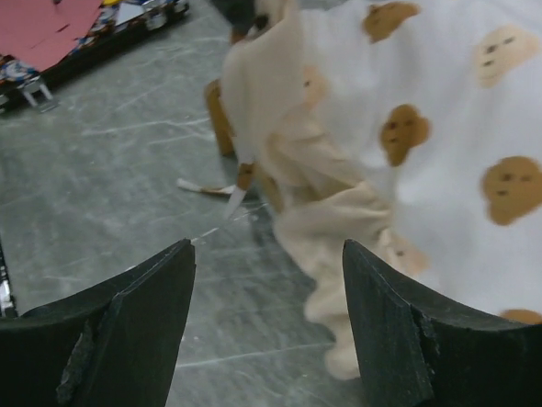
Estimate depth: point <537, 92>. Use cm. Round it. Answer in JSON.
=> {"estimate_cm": 20}
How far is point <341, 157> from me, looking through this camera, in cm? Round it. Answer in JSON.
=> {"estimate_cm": 23}
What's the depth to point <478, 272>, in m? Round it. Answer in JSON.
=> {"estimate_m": 0.20}
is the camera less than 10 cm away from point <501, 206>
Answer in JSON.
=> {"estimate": false}
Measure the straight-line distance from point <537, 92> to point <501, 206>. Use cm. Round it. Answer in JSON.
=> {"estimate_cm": 7}
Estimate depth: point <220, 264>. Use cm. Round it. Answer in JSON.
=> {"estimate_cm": 38}
